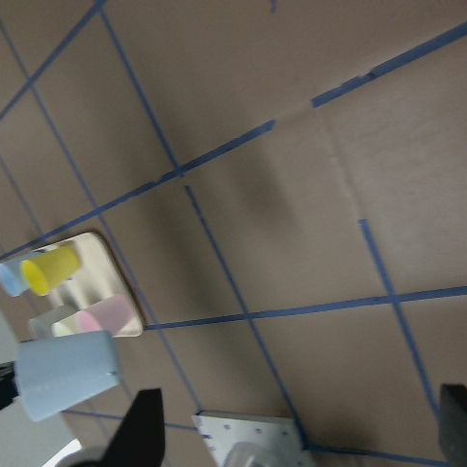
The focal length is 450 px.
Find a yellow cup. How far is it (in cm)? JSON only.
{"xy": [47, 269], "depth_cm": 68.3}
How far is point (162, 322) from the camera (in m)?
0.71
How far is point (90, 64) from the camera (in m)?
0.57
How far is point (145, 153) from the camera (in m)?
0.59
